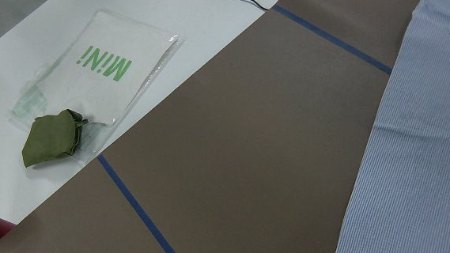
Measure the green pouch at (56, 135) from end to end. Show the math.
Actual span: about 12.3 cm
Edge pixels: (24, 144), (82, 128)
Apparent span = sqrt((82 - 24)^2 + (144 - 128)^2) = 60 px
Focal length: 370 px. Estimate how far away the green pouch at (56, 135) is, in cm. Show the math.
Depth = focal length * actual span / apparent span = 370 * 12.3 / 60 = 75.8 cm
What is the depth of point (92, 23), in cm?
94.6
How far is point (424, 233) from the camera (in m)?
0.419
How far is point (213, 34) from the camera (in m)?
0.814
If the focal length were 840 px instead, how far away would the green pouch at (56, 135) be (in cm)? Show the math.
Depth = focal length * actual span / apparent span = 840 * 12.3 / 60 = 172.2 cm
